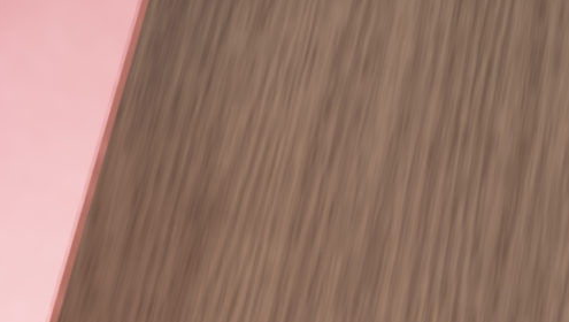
Input: Estimate the extra distance from the camera to the spot at (256, 239) compared with the spot at (124, 56). (in meters) Roughly is fine.
Output: approximately 0.8 m
Input: Of the two, the spot at (140, 6) and the spot at (146, 122), which one is farther back?
Output: the spot at (146, 122)
Input: Range to the spot at (258, 30) in meters? Roughly is fine.
Output: approximately 1.9 m
Input: Does the spot at (417, 48) lie beyond 3 m of the camera?
Output: no
Input: Range to the spot at (250, 142) in meters? Roughly is fine.
Output: approximately 1.8 m
